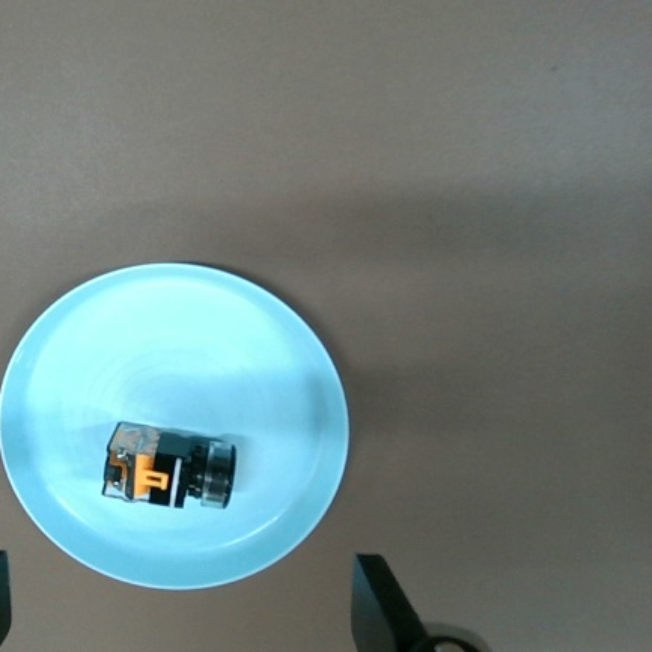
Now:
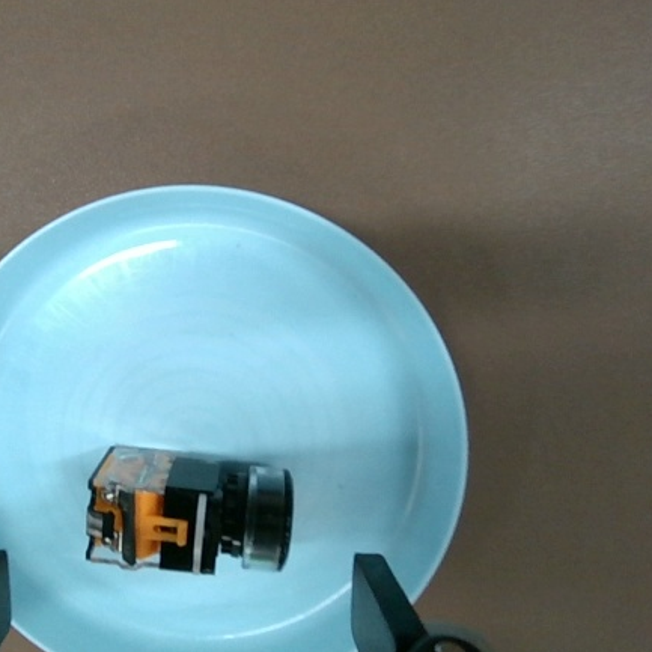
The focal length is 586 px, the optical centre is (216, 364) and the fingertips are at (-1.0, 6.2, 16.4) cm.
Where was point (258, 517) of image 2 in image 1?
[212, 474]
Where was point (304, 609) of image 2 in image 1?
[240, 535]
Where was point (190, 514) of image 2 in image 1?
[170, 470]
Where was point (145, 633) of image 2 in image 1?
[136, 545]
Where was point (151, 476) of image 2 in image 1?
[146, 444]
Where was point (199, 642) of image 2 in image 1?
[171, 553]
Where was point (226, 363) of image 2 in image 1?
[198, 372]
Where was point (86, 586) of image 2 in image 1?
[99, 513]
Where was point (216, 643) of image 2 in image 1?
[181, 554]
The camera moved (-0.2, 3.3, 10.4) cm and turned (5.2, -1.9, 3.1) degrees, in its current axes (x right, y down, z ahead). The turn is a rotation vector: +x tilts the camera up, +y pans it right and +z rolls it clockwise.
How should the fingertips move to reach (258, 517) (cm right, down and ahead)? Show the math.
Same point in image 1: (212, 474)
Lens distortion: small
With the camera's turn undone = (212, 474) rotated by (-5.2, 1.9, -3.1) degrees = (239, 530)
Parallax in x = 239 - 258 = -19 px
Pixels from centre = 239 - 216 = 23 px
Depth = (focal length * move right - pixels from centre * move ahead) / parallax = (586 * (-0.2) - 23 * 10.4) / (-19) = (-117.2 - 239.2) / (-19) = -356.4 / (-19) = 18.8 cm
Right of the camera = (x - centre x) * depth / focal length = (258 - 216) * 18.8 / 586 = 1.3 cm
Down from the camera = (y - centre y) * depth / focal length = (517 - 364) * 18.8 / 586 = 4.9 cm
Offset = (right, down, depth) - fingertips = (1.3, 4.9, 18.8) - (-1.0, 6.2, 16.4) = (2.3, -1.3, 2.4) cm
Would closing now pinch that exact spot? no
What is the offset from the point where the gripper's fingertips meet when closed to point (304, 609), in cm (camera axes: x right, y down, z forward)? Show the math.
Same point in image 1: (240, 535)
Lens distortion: small
With the camera's turn undone = (240, 535) rotated by (-5.2, 1.9, -3.1) degrees = (272, 593)
Parallax in x = 272 - 304 = -32 px
Pixels from centre = 272 - 216 = 56 px
Depth = (focal length * move right - pixels from centre * move ahead) / parallax = (586 * (-0.2) - 56 * 10.4) / (-32) = (-117.2 - 582.4) / (-32) = -699.6 / (-32) = 21.9 cm
Right of the camera = (x - centre x) * depth / focal length = (304 - 216) * 21.9 / 586 = 3.3 cm
Down from the camera = (y - centre y) * depth / focal length = (609 - 364) * 21.9 / 586 = 9.2 cm
Offset = (right, down, depth) - fingertips = (3.3, 9.2, 21.9) - (-1.0, 6.2, 16.4) = (4.3, 3.0, 5.5) cm
Would closing now pinch that exact spot? no
